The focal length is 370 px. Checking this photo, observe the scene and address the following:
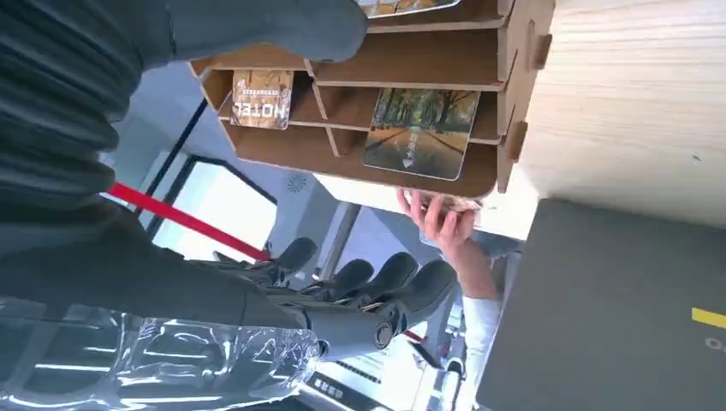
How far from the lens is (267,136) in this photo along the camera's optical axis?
0.830 feet

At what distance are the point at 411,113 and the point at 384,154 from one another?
0.077 feet

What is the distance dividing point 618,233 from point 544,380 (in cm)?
17.9

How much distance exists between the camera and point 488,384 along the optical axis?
30.1 cm

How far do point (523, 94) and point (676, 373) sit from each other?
268 mm

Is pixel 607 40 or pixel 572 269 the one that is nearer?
pixel 607 40

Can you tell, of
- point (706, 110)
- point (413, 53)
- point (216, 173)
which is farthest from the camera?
point (216, 173)

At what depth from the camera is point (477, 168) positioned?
181mm

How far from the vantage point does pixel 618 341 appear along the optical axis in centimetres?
30.7

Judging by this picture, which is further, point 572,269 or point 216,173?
point 216,173

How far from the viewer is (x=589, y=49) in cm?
23.0

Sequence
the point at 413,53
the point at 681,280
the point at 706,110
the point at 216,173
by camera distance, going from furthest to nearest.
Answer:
1. the point at 216,173
2. the point at 681,280
3. the point at 706,110
4. the point at 413,53

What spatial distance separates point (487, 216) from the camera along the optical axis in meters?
0.573

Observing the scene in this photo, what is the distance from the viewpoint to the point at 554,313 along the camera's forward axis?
33.2 centimetres

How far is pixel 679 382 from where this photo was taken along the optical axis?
0.279m

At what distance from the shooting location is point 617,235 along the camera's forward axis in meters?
0.373

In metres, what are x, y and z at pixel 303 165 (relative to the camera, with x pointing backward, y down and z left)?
(-0.233, -0.027, 0.038)

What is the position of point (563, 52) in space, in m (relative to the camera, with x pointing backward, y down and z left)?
(-0.240, -0.102, -0.131)

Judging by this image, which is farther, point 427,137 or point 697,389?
point 697,389

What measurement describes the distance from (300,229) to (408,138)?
1.431 meters

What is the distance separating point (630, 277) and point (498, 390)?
6.62 inches

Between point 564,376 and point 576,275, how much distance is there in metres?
0.101

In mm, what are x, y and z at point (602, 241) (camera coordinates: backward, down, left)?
(-373, 33, -242)
